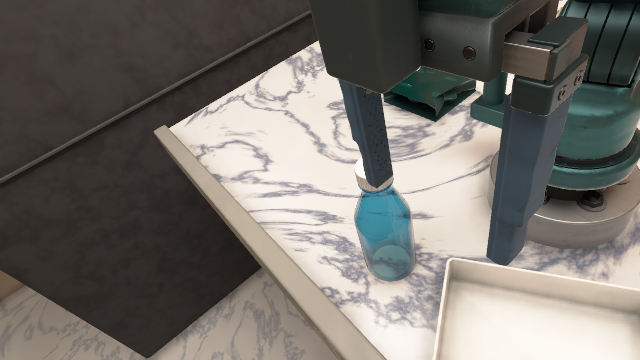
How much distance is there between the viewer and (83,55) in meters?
0.751

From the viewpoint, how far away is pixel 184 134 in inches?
29.98

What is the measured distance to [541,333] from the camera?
330 mm

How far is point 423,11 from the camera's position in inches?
4.47

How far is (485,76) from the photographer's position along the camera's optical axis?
4.28 inches

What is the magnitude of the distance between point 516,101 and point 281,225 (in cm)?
42.2

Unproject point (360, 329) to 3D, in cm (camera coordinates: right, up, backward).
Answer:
(4.3, -16.1, -37.6)

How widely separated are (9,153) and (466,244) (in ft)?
2.981

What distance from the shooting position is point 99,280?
1.003 metres

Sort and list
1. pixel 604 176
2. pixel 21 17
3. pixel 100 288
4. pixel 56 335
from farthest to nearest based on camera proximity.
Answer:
pixel 56 335 → pixel 100 288 → pixel 21 17 → pixel 604 176

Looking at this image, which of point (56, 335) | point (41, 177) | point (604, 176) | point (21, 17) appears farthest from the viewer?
point (56, 335)

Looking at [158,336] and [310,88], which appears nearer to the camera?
[310,88]

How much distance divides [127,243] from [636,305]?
3.565ft

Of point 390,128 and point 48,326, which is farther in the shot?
point 48,326

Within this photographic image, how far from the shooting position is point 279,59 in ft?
3.423

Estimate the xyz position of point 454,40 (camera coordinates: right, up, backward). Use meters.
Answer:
(0.042, 0.044, -0.110)

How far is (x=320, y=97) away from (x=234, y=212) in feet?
1.096

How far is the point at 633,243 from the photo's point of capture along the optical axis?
370 mm

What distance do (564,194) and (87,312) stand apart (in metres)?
1.202

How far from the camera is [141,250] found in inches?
41.05

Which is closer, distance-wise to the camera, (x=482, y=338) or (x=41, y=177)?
(x=482, y=338)

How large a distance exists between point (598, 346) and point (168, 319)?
124.9 cm

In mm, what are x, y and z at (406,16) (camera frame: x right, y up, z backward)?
(27, 51, -110)
